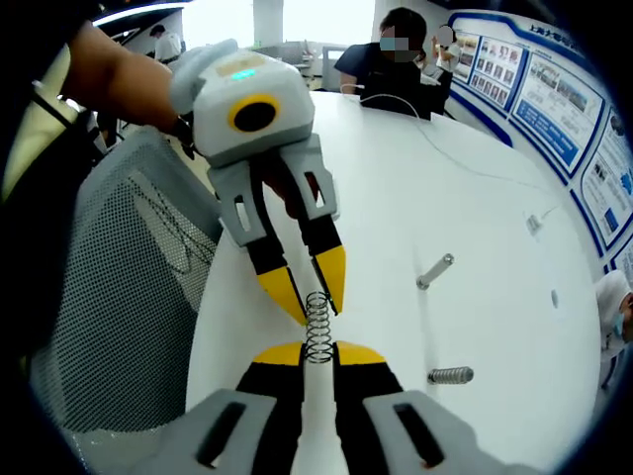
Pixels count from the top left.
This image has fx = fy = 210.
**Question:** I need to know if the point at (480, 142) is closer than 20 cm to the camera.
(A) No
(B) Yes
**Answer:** (A)

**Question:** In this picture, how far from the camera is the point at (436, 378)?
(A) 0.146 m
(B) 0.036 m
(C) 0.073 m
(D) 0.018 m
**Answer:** (A)

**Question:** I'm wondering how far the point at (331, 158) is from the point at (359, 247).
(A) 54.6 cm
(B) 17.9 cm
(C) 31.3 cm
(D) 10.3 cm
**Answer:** (B)

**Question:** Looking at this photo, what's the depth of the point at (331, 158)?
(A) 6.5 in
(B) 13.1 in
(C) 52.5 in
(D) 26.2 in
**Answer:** (B)

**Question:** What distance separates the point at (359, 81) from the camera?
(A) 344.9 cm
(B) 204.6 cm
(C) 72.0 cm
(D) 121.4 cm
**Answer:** (C)

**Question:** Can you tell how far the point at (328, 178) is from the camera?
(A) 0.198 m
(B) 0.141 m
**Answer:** (B)

